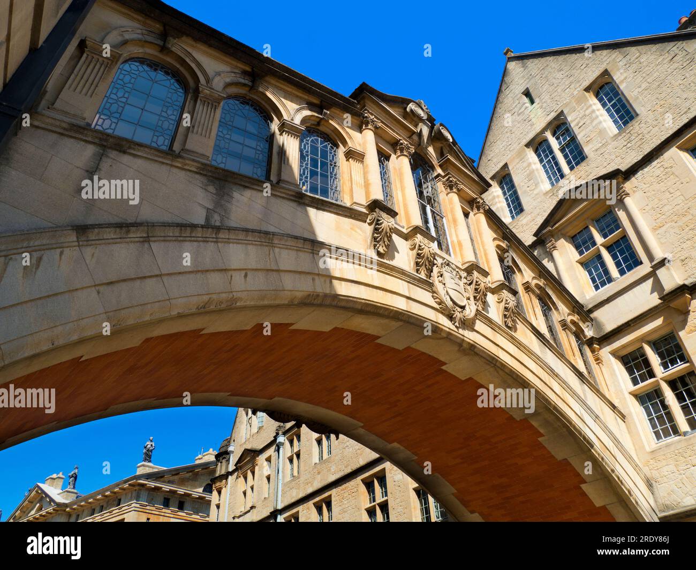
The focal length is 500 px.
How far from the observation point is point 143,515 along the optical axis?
37.4m

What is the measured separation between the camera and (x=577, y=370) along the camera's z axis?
35.5 feet

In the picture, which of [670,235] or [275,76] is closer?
[275,76]

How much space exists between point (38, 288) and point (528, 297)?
1035 centimetres

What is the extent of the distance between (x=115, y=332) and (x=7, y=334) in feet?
2.91

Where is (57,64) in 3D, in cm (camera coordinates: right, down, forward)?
(-285, -216, 486)

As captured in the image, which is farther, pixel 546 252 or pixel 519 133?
pixel 519 133

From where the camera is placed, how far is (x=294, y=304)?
5664 mm

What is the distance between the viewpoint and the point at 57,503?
45.8 meters

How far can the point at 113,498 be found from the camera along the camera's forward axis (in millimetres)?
40062

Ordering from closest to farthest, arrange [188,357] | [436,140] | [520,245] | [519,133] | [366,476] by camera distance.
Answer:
1. [188,357]
2. [436,140]
3. [520,245]
4. [366,476]
5. [519,133]

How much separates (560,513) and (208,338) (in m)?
8.54

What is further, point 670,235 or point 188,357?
point 670,235

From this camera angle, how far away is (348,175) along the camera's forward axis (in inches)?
302

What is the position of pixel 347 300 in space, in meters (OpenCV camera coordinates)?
(0.00, 0.19, 6.13)

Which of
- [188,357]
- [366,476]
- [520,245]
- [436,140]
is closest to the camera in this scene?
[188,357]

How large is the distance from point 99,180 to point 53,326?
158 cm

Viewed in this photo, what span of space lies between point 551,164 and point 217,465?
81.1ft

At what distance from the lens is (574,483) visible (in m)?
9.88

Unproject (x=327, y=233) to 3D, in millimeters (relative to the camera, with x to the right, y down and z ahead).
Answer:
(-269, -671, 6469)

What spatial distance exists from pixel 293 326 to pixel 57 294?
2.98 meters

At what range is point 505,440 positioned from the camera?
30.7 feet

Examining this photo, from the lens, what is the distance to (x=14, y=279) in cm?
354
